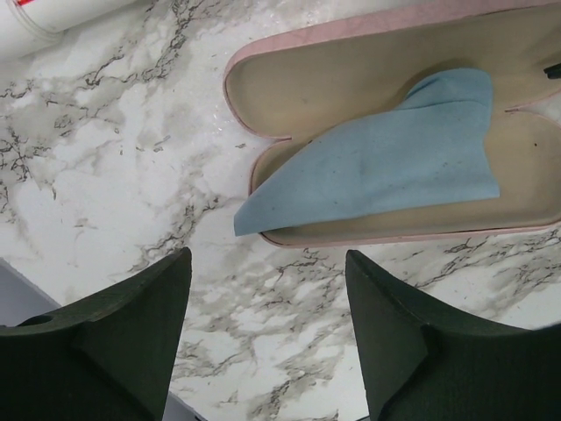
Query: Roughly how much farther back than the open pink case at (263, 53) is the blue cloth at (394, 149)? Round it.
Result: About 0.03 m further away.
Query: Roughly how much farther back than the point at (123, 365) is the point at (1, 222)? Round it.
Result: About 0.18 m further away.
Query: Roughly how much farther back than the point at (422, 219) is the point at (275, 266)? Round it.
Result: About 0.06 m further away.
